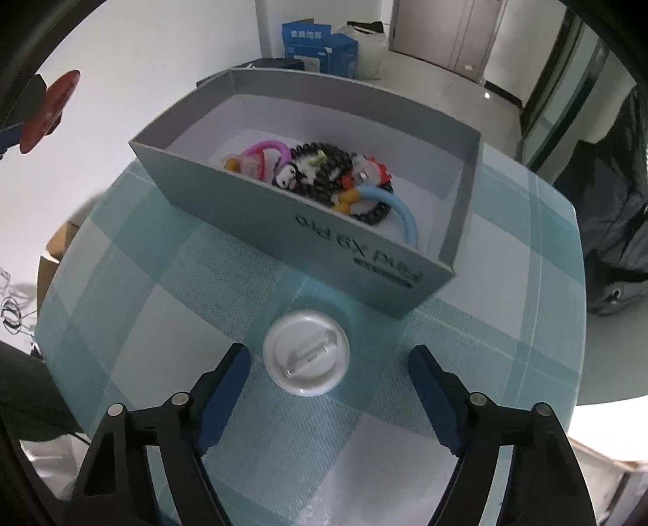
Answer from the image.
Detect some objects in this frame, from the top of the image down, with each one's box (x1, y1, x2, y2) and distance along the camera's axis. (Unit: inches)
1. gray cardboard box: [130, 69, 481, 317], 5.2 in
2. pink hair tie: [241, 140, 292, 170], 5.4 in
3. red round object: [341, 174, 354, 190], 5.7 in
4. blue hair tie: [356, 186, 418, 248], 5.3 in

